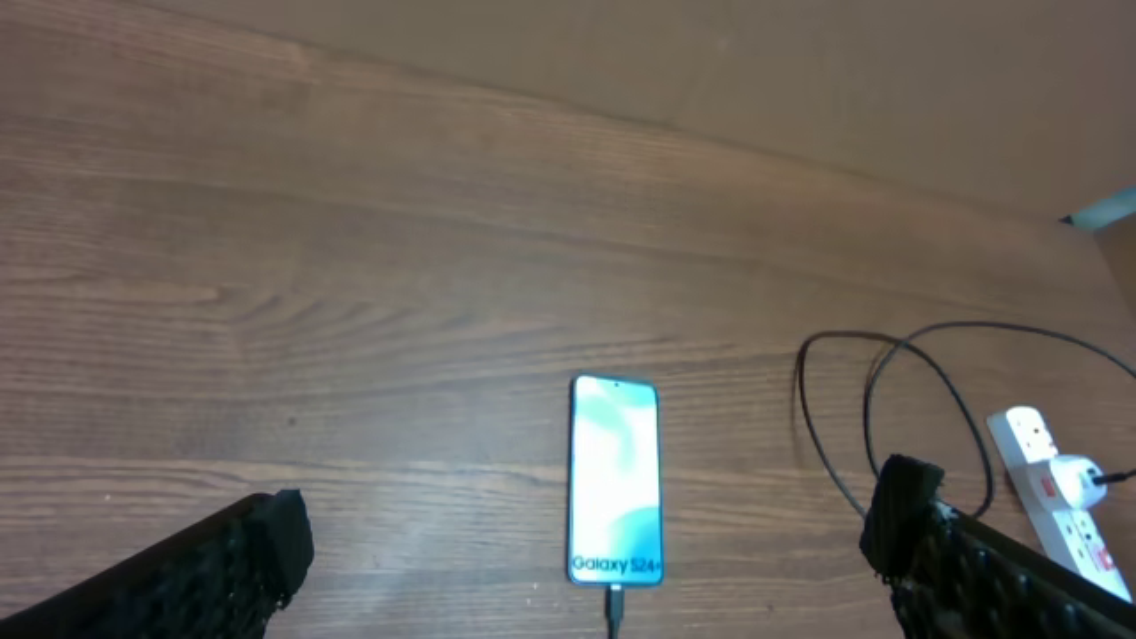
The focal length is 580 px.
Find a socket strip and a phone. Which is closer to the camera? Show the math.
Socket strip: at (1074, 547), depth ≈ 56.8 cm
Phone: at (613, 481), depth ≈ 44.5 cm
Comparison: 44.5 < 56.8
Answer: phone
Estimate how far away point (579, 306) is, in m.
0.507
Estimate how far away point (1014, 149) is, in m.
0.702
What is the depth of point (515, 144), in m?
0.554
